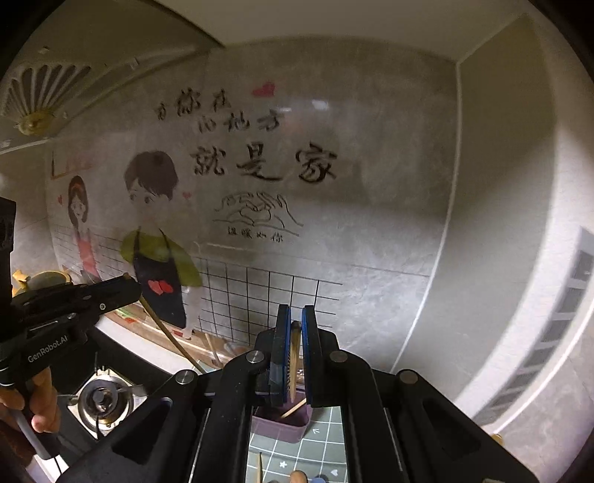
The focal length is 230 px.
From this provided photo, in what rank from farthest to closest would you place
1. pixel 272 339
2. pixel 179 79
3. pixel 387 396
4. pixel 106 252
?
pixel 106 252
pixel 179 79
pixel 272 339
pixel 387 396

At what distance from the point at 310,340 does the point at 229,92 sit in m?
0.356

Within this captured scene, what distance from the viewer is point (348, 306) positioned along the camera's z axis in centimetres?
37.0

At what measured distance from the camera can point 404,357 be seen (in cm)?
36.6

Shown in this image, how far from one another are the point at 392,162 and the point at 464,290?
191mm

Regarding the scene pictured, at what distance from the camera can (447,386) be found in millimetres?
192

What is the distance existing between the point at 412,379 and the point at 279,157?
0.308 metres

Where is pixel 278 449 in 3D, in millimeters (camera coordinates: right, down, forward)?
(-36, 391, 328)

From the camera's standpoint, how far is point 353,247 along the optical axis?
1.084 feet

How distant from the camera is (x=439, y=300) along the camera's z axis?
28.2 centimetres

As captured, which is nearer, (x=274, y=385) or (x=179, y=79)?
(x=274, y=385)

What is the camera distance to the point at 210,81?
27.4 cm

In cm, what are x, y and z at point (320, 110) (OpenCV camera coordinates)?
(3.4, -19.4, 26.7)

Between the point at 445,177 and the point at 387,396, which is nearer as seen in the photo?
the point at 387,396

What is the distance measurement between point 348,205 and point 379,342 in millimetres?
259

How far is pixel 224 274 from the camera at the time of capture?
0.399 metres

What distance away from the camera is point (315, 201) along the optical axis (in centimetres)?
31.8

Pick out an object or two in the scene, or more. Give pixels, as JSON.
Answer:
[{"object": "stove burner", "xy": [99, 399]}]
